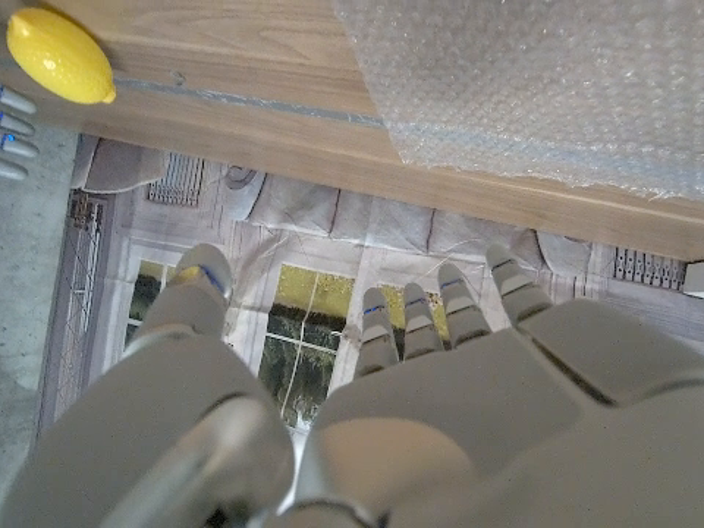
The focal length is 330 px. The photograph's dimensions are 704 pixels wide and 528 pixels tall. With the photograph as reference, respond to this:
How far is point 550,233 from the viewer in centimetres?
50.4

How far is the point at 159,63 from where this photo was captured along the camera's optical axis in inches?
13.53

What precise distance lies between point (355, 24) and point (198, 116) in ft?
1.06

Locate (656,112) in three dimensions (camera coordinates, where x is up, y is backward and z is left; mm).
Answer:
(90, -197, -198)

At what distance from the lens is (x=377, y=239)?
0.57 metres

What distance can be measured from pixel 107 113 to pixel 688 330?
0.94m

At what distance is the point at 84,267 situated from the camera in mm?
780

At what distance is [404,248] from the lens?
557 millimetres

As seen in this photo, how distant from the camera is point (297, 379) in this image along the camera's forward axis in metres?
0.56

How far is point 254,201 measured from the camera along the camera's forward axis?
0.67m

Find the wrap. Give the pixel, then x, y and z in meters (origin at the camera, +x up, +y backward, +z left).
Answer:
(607,88), at (0.099, -0.190, -0.158)

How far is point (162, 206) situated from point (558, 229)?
2.510 feet

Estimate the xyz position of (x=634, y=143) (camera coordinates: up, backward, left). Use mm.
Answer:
(85, -232, -215)

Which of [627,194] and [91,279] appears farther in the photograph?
[91,279]

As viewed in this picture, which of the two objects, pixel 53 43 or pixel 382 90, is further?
pixel 53 43

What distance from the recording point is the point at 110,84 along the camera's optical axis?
0.35 metres

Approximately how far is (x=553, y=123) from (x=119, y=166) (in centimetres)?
86.2

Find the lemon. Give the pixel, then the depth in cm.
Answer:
(60, 55), 30.8 cm

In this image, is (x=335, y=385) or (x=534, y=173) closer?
(x=534, y=173)
